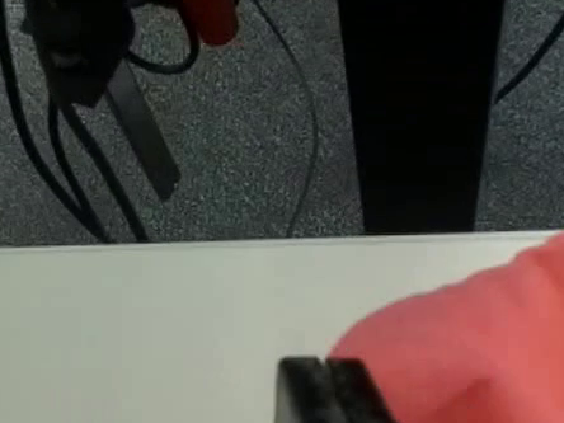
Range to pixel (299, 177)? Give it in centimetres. About 117.4 cm
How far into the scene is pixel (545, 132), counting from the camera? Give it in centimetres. About 114.3 cm
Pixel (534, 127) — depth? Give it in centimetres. About 114.7 cm
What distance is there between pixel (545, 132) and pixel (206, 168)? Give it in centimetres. About 40.1 cm
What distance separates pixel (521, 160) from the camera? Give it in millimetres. About 1134 mm
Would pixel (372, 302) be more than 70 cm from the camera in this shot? No
